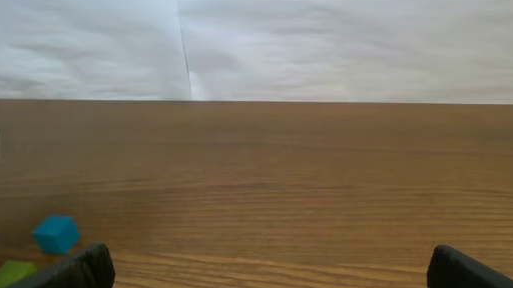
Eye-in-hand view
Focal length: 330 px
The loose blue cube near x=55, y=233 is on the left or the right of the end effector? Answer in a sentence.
To reach the loose blue cube near x=55, y=233, the hand has to go left.
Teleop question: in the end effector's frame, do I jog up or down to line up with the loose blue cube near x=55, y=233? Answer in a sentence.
In the gripper frame, pointing straight at the loose blue cube near x=55, y=233 requires the gripper to move down.
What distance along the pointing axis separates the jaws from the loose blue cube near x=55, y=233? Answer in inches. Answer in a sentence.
The approach depth from the fingertips to the loose blue cube near x=55, y=233 is about 6.7 inches.
